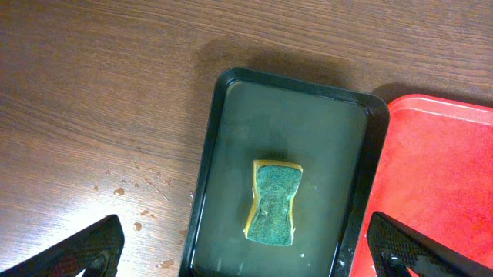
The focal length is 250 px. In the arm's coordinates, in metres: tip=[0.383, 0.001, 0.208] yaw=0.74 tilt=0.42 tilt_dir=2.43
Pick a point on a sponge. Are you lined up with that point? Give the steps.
Sponge: pixel (269, 230)
Where the gripper would land: (255, 162)
Offset right in the picture ~ 0.018 m
Offset up in the picture ~ -0.078 m
Picture right, in the arm's axes = (cos(yaw), sin(yaw)) = (cos(0.74), sin(0.74)) = (0.738, 0.674)
Picture up, in the arm's axes = (-sin(yaw), cos(yaw)) = (-0.674, 0.738)
Move = offset right * picture right + offset up * picture up = 0.018 * (0.738, 0.674) + (-0.078) * (-0.674, 0.738) = (0.066, -0.045) m
New position = tip + move = (0.383, 0.001) + (0.066, -0.045) = (0.449, -0.044) m
Distance to move = sqrt(0.066**2 + (-0.045)**2) = 0.080 m
Lined up (within 0.02 m)? 0.080 >= 0.02, so no
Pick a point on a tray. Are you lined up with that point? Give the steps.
Tray: pixel (286, 119)
Where the gripper would land: (255, 162)
Offset right in the picture ~ 0.038 m
Offset up in the picture ~ 0.051 m
Picture right, in the arm's axes = (cos(yaw), sin(yaw)) = (cos(0.74), sin(0.74)) = (0.738, 0.674)
Picture up, in the arm's axes = (-sin(yaw), cos(yaw)) = (-0.674, 0.738)
Move = offset right * picture right + offset up * picture up = 0.038 * (0.738, 0.674) + 0.051 * (-0.674, 0.738) = (-0.006, 0.063) m
New position = tip + move = (0.383, 0.001) + (-0.006, 0.063) = (0.377, 0.064) m
Distance to move = sqrt((-0.006)**2 + 0.063**2) = 0.063 m
Lined up (within 0.02 m)? 0.063 >= 0.02, so no
